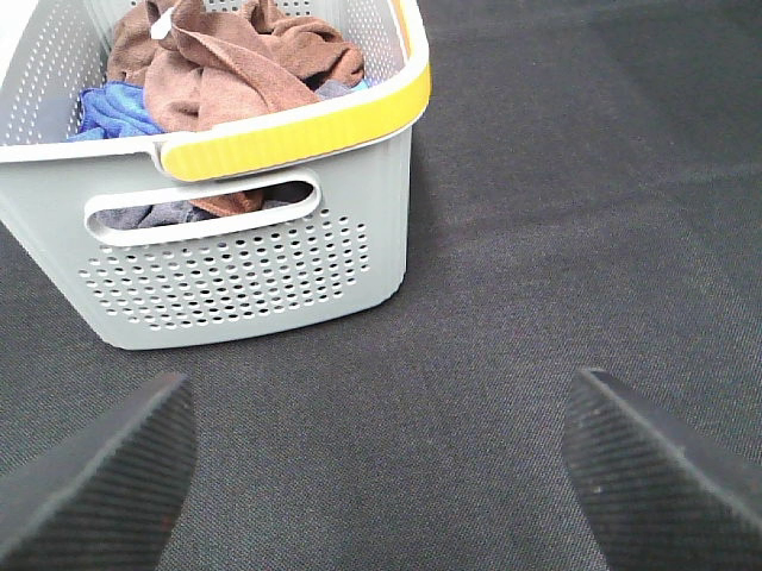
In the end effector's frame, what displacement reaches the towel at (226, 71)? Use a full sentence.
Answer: Expressed in the hand's own frame, the displacement to the towel at (226, 71) is 0.103 m left, 0.048 m up and 0.339 m forward.
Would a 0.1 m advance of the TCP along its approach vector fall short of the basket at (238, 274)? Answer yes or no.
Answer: yes
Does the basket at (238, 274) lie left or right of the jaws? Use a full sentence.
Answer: To line up with the basket at (238, 274), the gripper must shift left.
